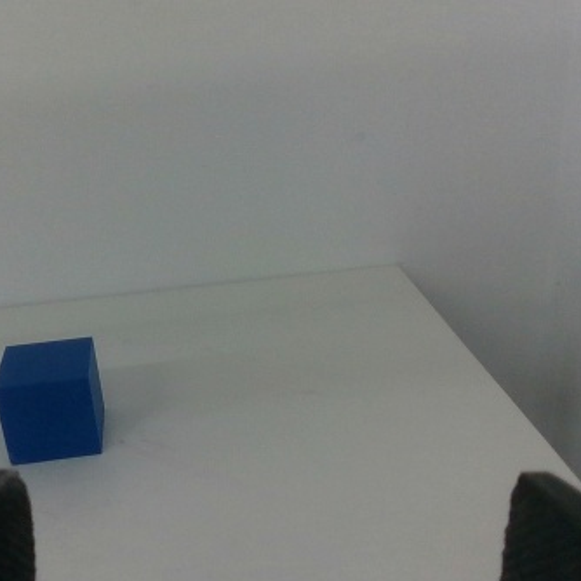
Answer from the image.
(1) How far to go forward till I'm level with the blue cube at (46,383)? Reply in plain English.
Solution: The axial distance from the jaws to the blue cube at (46,383) is 0.29 metres.
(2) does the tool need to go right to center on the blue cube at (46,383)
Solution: no
